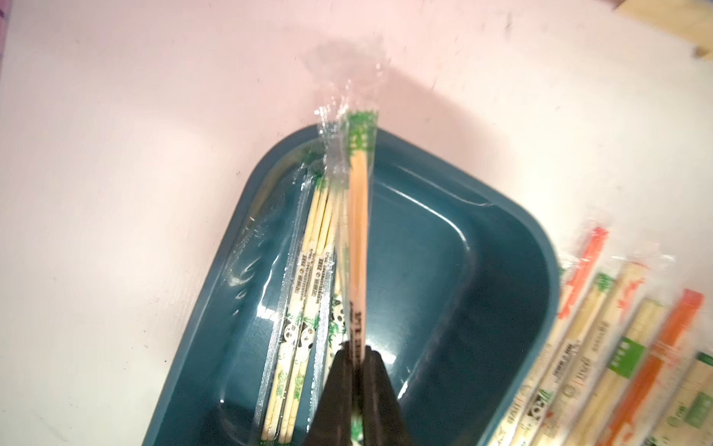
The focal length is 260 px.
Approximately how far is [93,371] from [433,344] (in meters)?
0.259

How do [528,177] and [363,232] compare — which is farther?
[528,177]

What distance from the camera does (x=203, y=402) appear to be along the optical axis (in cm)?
18.2

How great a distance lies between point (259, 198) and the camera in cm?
12.1

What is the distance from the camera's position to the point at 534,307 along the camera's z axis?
137mm

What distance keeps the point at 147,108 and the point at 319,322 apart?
18.1cm

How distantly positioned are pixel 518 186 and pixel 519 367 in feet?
0.362

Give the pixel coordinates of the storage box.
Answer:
(463,240)

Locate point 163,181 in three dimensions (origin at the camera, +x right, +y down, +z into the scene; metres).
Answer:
(-0.133, -0.027, 0.173)

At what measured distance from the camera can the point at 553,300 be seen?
0.128 metres

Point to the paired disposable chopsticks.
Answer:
[359,234]

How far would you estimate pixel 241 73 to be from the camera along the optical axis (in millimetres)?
166

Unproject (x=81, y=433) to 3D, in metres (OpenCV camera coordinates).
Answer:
(-0.216, 0.155, 0.199)

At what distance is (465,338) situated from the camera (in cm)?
17.9

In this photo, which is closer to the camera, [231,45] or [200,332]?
[200,332]

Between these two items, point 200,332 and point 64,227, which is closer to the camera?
point 200,332

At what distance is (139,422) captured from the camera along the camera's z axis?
0.199 m

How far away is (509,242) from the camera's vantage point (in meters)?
0.148

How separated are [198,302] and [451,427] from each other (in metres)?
0.164
